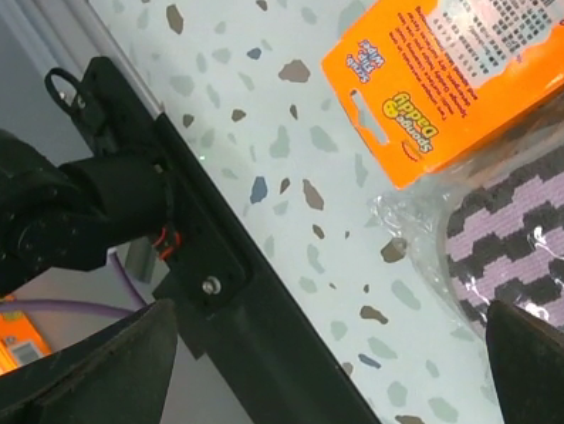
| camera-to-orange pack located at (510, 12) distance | 7.6 in |
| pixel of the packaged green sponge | packaged green sponge not found |
